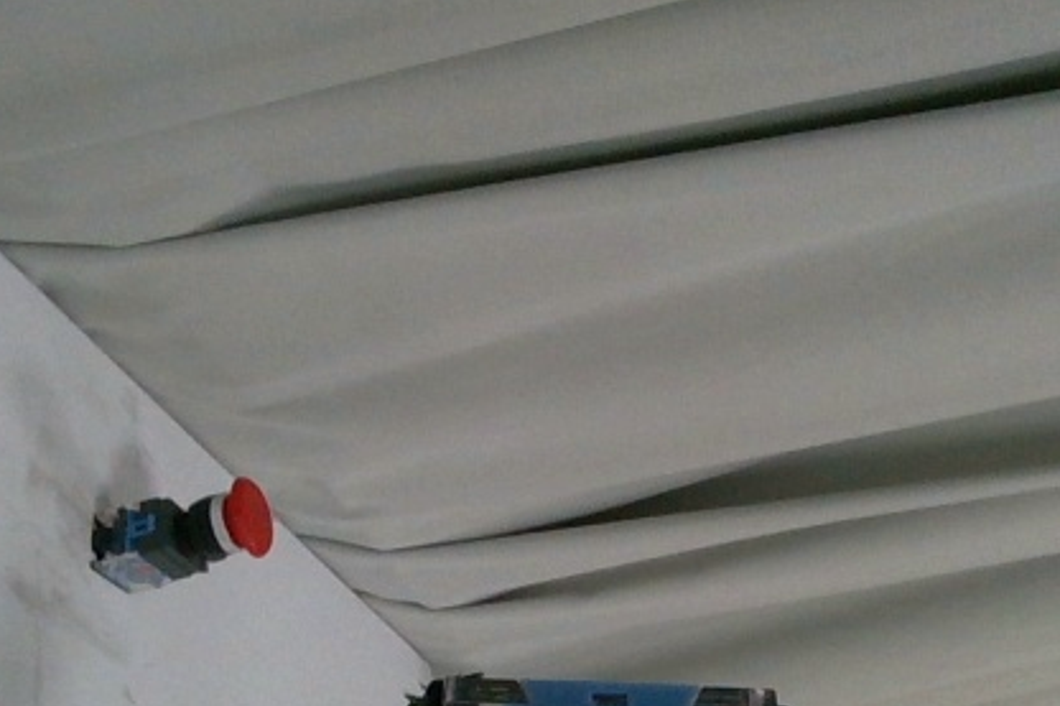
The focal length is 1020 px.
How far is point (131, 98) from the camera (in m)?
0.350
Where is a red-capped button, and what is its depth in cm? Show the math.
Pixel: (248, 516)
Edge pixels: (247, 480), (247, 551)
Size in the image = 551 - 480 = 71 px
Actual size ≈ 3.3 cm
Depth = focal length · actual size / size in the image = 1020 · 3.3 / 71 = 47.4 cm
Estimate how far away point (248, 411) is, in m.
0.562
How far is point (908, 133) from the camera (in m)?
0.409
